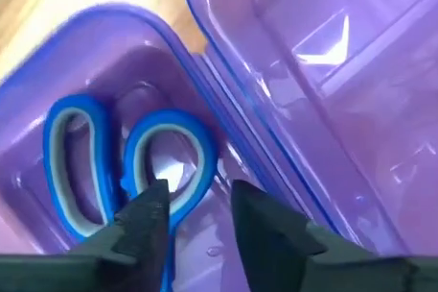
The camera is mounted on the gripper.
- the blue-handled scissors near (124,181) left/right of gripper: Left
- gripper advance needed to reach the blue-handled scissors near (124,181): 2.0 centimeters
